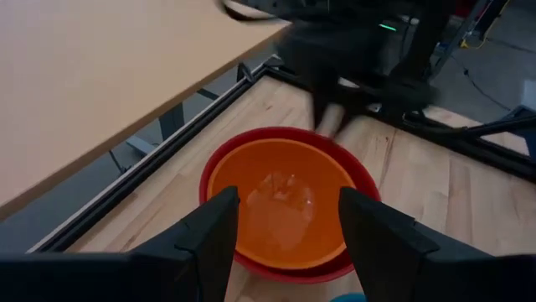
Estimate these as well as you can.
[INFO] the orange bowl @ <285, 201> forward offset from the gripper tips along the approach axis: 313 mm
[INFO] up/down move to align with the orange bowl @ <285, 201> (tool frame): down by 181 mm
